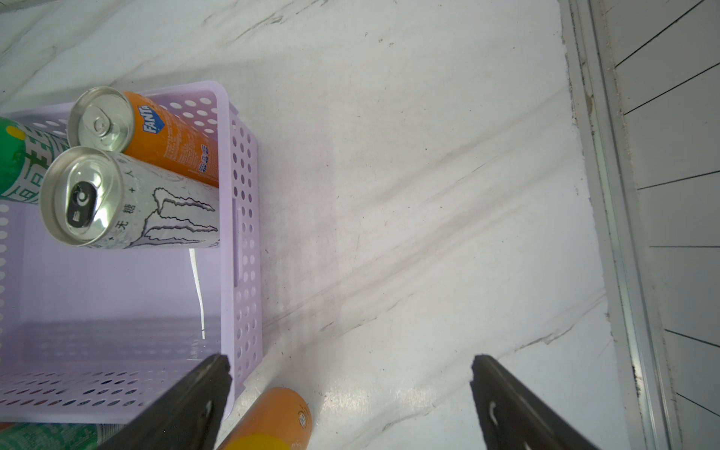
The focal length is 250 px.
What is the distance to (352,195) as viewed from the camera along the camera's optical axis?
27.3 centimetres

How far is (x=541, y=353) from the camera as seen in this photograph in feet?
0.789

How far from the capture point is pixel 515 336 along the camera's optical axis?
9.62 inches

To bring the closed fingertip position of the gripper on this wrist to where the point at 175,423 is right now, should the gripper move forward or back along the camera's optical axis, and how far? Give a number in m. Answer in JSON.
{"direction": "back", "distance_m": 0.026}

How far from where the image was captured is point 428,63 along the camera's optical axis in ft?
0.909

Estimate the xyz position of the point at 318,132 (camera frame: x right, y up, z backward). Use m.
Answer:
(-0.037, 0.098, -0.284)

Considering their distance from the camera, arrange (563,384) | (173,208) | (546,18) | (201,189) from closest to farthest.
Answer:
(173,208), (201,189), (563,384), (546,18)

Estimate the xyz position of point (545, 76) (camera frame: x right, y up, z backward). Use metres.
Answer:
(0.203, 0.145, -0.263)

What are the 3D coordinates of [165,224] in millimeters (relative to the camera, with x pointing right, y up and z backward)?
(-126, 0, -173)

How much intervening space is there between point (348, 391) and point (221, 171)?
23.0cm

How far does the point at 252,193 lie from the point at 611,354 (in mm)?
377

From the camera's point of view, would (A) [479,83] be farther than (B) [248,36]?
No

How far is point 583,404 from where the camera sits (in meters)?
0.233

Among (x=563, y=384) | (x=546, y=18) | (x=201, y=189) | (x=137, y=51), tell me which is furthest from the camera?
(x=137, y=51)

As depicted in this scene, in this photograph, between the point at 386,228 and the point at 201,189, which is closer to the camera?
the point at 201,189

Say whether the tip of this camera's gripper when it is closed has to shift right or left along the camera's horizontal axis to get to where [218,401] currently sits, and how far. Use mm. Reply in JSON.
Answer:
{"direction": "left", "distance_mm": 47}

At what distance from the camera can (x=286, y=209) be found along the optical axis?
28.1 centimetres

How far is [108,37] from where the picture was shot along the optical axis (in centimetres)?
33.6

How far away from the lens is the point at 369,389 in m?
0.255

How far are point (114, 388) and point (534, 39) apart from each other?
1.755 ft

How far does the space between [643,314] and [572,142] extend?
6.60 inches

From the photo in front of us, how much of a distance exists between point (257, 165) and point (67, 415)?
0.843 feet

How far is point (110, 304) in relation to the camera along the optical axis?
0.972 ft

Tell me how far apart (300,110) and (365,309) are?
0.717 feet

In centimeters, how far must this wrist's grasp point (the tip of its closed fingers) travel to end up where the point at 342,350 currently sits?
18.1

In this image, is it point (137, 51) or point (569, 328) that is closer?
point (569, 328)

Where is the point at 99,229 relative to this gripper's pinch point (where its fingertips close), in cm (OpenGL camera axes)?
(-14.3, 4.8, -4.8)
